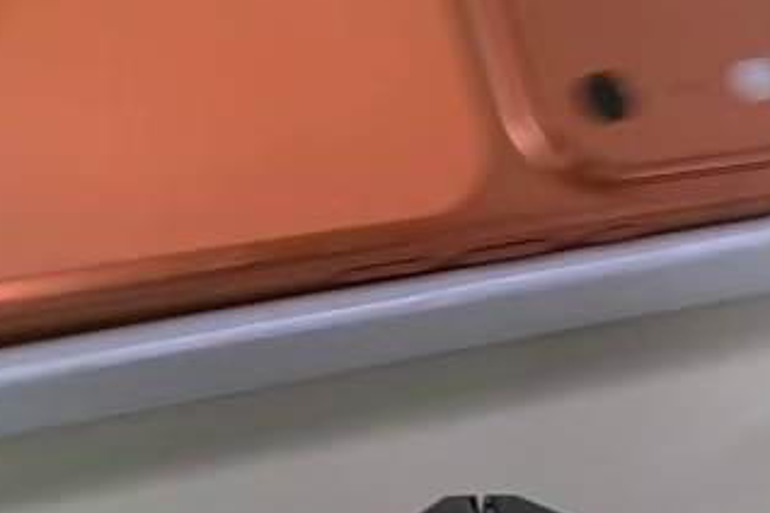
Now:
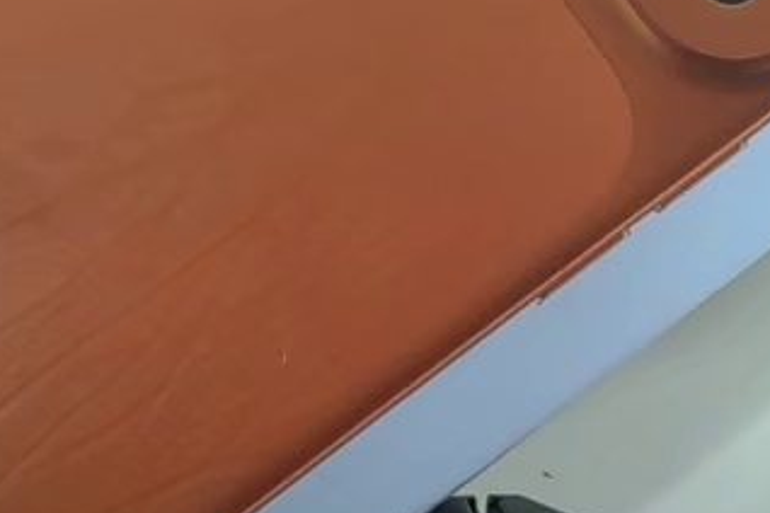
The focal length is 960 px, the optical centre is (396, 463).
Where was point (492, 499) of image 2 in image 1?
on the gripper
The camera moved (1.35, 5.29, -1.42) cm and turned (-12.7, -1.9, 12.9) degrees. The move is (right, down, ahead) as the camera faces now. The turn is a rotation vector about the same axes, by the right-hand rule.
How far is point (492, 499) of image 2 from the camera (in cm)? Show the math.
Same point in image 1: it moves with the camera, so can't triangulate
Depth by eye ~ 9.2 cm
